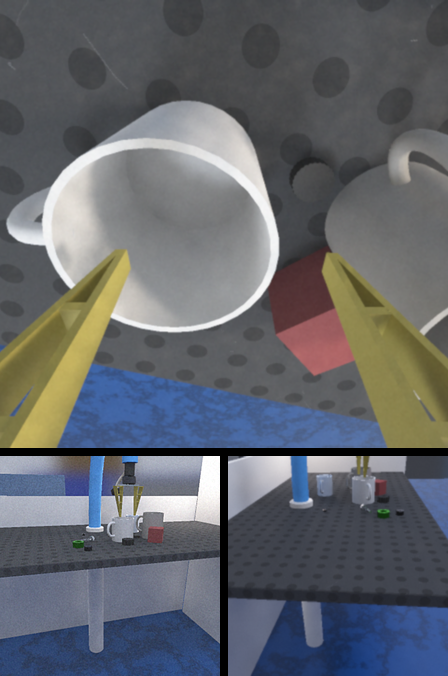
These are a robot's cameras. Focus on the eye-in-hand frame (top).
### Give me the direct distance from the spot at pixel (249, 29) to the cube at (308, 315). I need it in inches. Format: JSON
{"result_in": 6.7}

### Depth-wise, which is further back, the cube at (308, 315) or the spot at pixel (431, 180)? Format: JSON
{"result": "cube at (308, 315)"}

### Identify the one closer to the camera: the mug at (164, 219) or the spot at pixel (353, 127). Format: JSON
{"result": "spot at pixel (353, 127)"}

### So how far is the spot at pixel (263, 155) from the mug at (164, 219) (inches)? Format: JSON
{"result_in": 3.3}

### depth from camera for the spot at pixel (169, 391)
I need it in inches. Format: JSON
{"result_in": 64.9}

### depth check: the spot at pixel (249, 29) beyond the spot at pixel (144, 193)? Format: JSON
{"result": false}

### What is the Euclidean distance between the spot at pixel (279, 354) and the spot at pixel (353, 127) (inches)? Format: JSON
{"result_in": 8.9}

